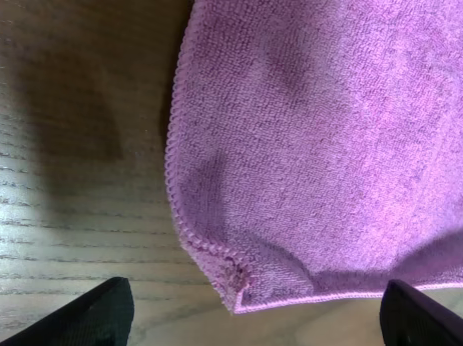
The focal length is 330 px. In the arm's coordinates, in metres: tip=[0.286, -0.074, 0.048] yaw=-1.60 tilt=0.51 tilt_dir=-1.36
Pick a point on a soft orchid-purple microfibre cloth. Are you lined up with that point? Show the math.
Soft orchid-purple microfibre cloth: pixel (370, 113)
Where the gripper would land: (202, 234)
Offset right in the picture ≈ 0.108 m
Offset up in the picture ≈ 0.038 m
Picture right, in the arm's axes = (cos(yaw), sin(yaw)) = (cos(-1.60), sin(-1.60)) = (-0.029, -1.000)
Picture up, in the arm's axes = (-sin(yaw), cos(yaw)) = (1.000, -0.029)
Move = offset right * picture right + offset up * picture up = 0.108 * (-0.029, -1.000) + 0.038 * (1.000, -0.029) = (0.035, -0.109) m
Goal = tip + move = (0.286, -0.074) + (0.035, -0.109) = (0.321, -0.183) m
Distance to move = sqrt(0.035^2 + (-0.109)^2) = 0.114 m
Lined up (within 0.02 m)? 0.114 >= 0.02, so no
